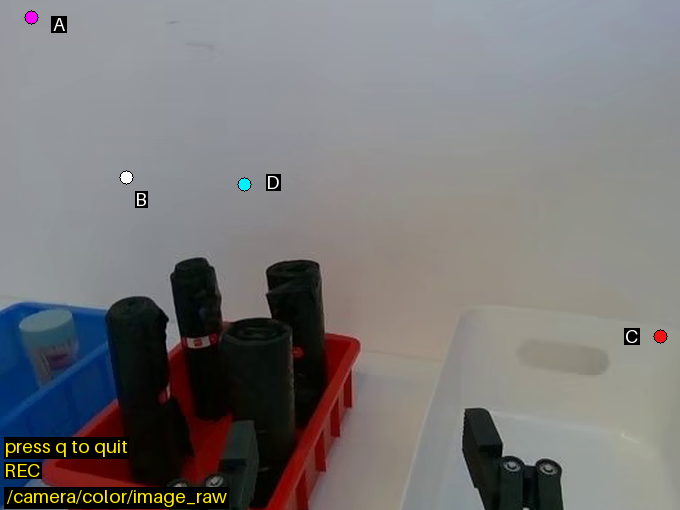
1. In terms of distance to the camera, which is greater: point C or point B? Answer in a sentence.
The farther one is point B.
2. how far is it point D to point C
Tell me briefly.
Straight line: 0.448 metres.
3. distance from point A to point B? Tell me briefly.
About 0.208 metres apart.
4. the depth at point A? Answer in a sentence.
It's roughly 0.605 metres from the lens.
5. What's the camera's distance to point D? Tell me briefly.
Close to 0.595 metres.
